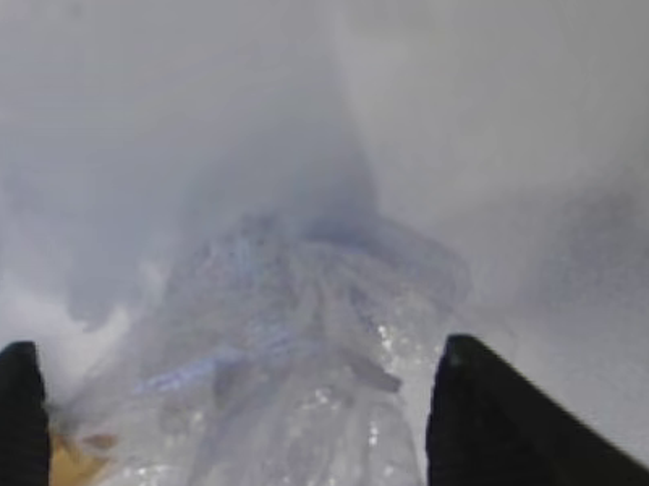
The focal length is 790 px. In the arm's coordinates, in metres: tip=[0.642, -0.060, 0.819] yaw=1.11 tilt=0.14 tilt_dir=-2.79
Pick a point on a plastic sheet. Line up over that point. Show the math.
Plastic sheet: pixel (271, 436)
Spot straight below the gripper: (243, 294)
Gap right in the picture: about 0.005 m
Gap up in the picture: about -0.029 m
Picture right, in the arm's axes = (cos(yaw), sin(yaw)) = (cos(1.11), sin(1.11)) = (0.445, 0.896)
Picture up, in the arm's axes = (-sin(yaw), cos(yaw)) = (-0.896, 0.445)
Move = gap right * picture right + gap up * picture up = 0.005 * (0.445, 0.896) + (-0.029) * (-0.896, 0.445) = (0.028, -0.008) m
Target = tip + move = (0.642, -0.060) + (0.028, -0.008) = (0.670, -0.068) m
Distance to move = sqrt(0.028^2 + (-0.008)^2) = 0.029 m
Lined up before moving (within 0.02 m)? 0.029 >= 0.02, so no
